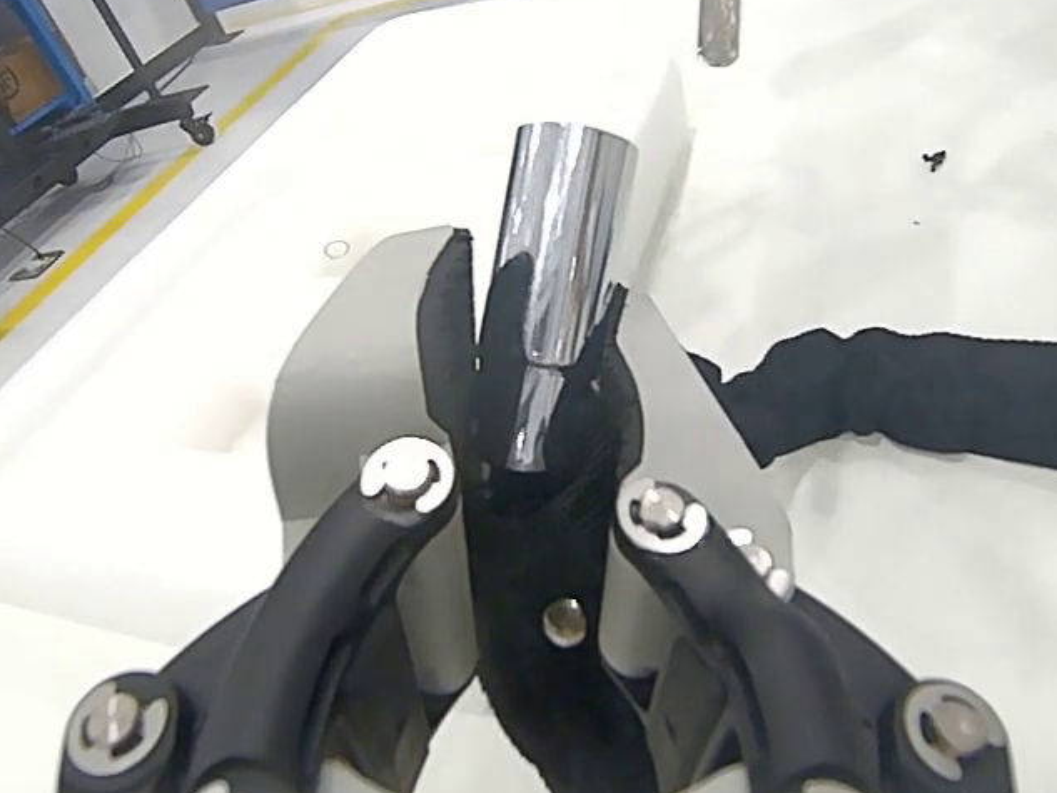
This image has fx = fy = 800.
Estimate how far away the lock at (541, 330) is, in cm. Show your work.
True size ≈ 4.9 cm
Edges: (516, 466), (581, 125)
Size in pixels = √((581 − 516)² + (466 − 125)²) = 347 px
Depth = focal length × true size ÷ size in pixels = 800 × 4.9 ÷ 347 = 11.3 cm
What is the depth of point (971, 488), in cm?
21.0
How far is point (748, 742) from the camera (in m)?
0.067
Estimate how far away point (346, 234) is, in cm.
33.8
